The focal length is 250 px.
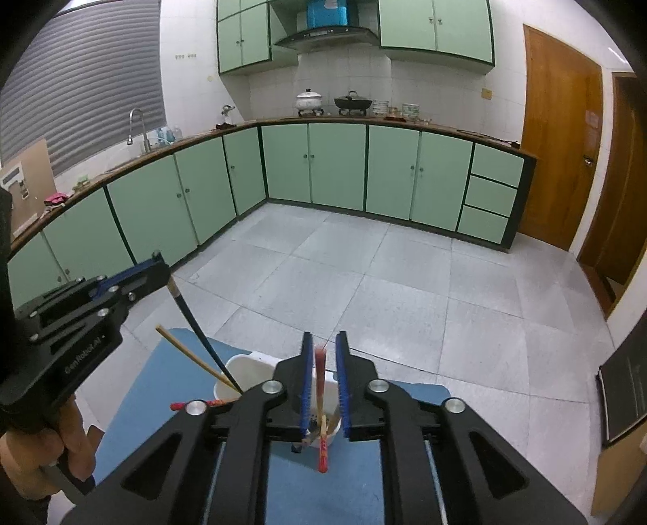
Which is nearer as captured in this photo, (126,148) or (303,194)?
(126,148)

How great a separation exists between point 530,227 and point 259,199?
260.3 centimetres

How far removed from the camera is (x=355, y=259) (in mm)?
1521

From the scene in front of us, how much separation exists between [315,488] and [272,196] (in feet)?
7.44

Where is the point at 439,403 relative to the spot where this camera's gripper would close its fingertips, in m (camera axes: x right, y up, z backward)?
(0.194, -0.179, -0.214)

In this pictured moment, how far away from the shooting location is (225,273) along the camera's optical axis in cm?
145.2

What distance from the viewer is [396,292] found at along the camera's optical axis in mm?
1283

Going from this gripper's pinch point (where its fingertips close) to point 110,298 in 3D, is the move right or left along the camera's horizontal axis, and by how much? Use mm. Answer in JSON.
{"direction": "left", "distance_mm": 120}

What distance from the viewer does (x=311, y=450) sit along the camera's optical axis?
0.30m

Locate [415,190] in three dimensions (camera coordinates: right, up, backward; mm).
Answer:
(663, 606, -1625)

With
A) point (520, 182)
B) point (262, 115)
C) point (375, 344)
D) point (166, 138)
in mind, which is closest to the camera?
point (375, 344)

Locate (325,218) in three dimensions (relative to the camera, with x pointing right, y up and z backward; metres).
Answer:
(0.016, 0.455, -1.969)

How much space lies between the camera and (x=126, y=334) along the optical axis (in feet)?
3.42

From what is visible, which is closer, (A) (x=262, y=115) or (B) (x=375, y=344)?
(B) (x=375, y=344)

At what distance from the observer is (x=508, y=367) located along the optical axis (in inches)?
33.59

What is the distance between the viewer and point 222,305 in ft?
4.08

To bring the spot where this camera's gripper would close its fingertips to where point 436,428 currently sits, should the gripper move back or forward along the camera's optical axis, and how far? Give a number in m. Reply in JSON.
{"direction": "back", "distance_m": 0.067}

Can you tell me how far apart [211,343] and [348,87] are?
2289 millimetres

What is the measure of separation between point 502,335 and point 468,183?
3.352 ft

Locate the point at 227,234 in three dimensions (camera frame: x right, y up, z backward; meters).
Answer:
(-0.753, 0.317, -1.830)

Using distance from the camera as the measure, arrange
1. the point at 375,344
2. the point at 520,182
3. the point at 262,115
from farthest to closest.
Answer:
the point at 262,115, the point at 520,182, the point at 375,344

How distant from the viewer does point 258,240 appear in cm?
173.7

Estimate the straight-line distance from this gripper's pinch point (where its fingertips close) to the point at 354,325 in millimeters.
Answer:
1028

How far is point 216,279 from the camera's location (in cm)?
141.0

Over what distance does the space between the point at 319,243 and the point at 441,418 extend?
163.1 centimetres

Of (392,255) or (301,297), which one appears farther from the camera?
(392,255)

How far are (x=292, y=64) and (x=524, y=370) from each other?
2937 mm
